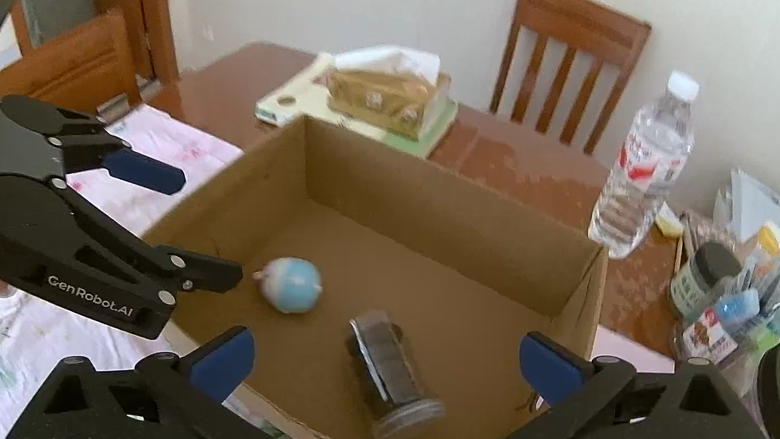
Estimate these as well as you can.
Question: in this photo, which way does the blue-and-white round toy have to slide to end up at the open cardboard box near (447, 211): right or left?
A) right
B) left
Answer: A

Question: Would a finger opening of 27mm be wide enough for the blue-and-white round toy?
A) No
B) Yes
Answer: A

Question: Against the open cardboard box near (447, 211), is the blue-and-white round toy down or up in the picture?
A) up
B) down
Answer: B

